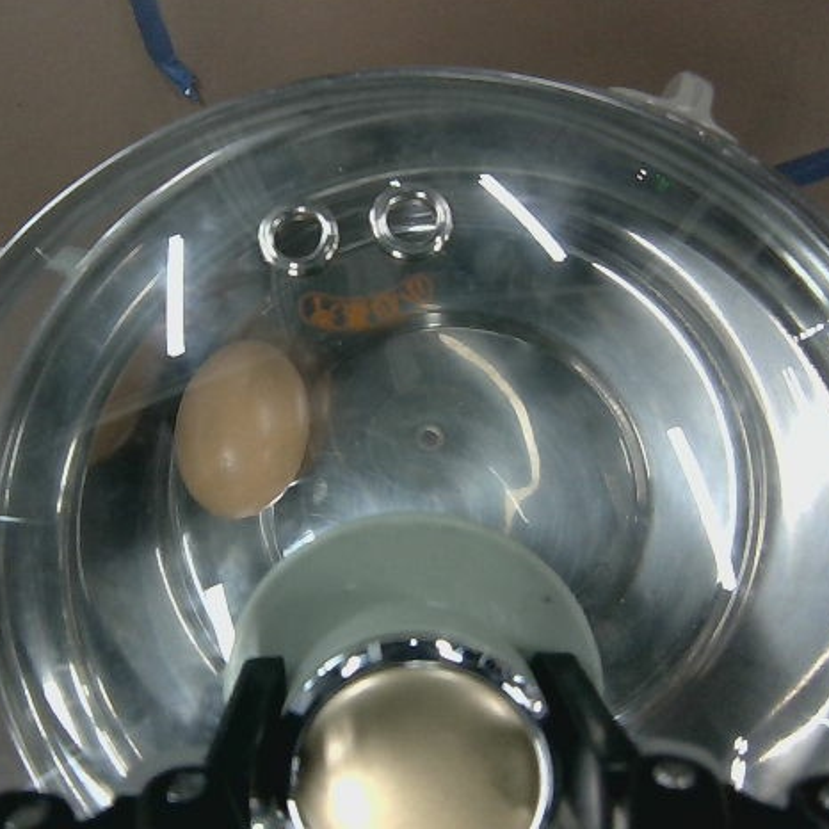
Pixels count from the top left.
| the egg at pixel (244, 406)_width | 4 centimetres |
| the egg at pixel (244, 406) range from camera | 23 centimetres |
